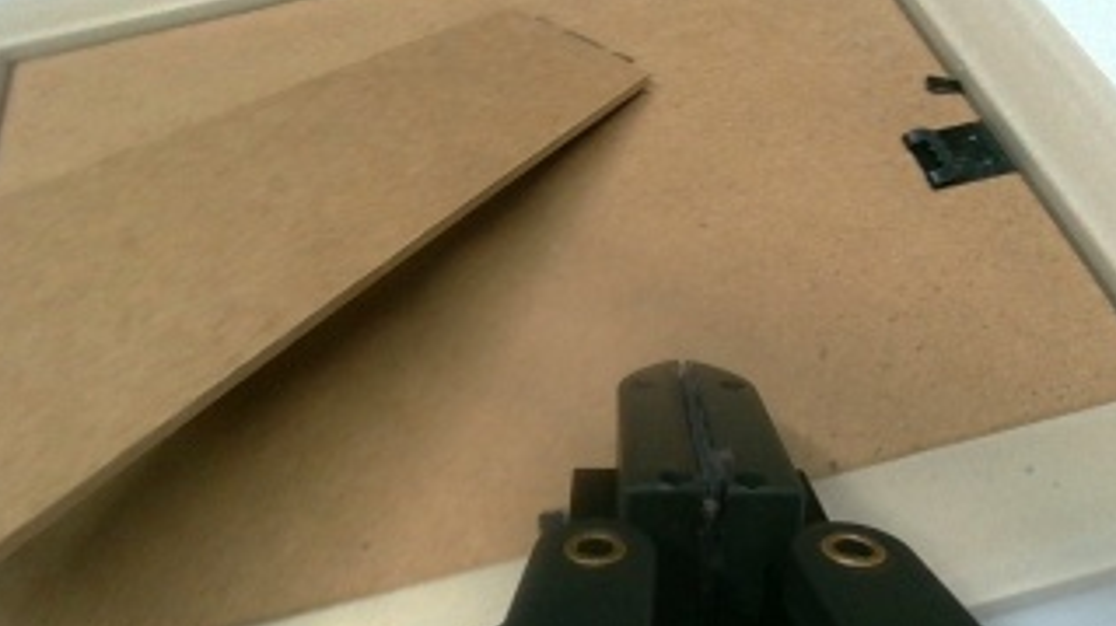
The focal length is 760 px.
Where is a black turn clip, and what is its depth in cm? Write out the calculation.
Position in the image: (953, 152)
Opposite edges: (919, 162), (998, 144)
Apparent span = √((998 − 919)² + (162 − 144)²) = 81 px
Real span ≈ 1.9 cm
Distance = focal length × real span ÷ apparent span = 760 × 1.9 ÷ 81 = 17.8 cm
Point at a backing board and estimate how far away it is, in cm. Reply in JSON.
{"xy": [701, 253], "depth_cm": 15.8}
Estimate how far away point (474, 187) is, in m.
0.145
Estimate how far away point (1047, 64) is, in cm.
17.4
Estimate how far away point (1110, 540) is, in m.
0.106
